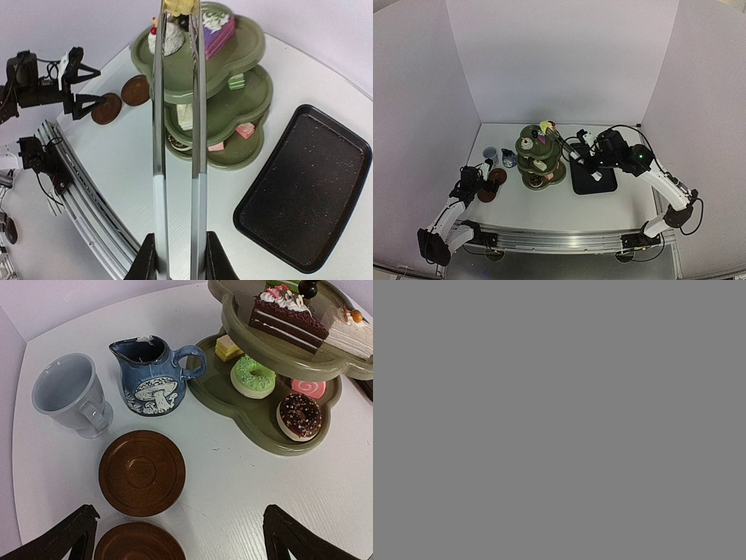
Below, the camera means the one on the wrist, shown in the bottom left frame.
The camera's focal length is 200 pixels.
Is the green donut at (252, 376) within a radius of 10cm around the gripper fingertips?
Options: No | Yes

No

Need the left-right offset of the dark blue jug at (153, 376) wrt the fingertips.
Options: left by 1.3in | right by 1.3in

left by 1.3in

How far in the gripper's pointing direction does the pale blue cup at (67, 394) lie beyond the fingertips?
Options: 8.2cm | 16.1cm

16.1cm

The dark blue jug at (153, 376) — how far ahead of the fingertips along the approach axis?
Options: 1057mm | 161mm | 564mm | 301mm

161mm

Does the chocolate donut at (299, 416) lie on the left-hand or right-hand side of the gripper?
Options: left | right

right

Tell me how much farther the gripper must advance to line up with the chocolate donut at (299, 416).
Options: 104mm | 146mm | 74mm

146mm

